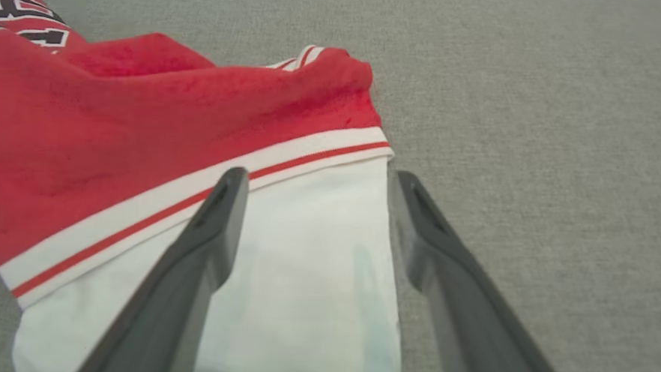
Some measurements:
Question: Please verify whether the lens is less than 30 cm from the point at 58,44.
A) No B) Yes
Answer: B)

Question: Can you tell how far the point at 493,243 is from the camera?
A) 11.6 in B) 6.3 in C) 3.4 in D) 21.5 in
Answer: B)

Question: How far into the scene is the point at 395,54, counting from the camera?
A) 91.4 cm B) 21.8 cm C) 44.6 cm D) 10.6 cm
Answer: B)

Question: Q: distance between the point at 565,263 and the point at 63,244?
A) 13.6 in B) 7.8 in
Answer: B)

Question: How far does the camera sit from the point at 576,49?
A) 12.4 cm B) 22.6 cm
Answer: B)

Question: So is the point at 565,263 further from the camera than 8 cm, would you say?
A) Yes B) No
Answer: A)

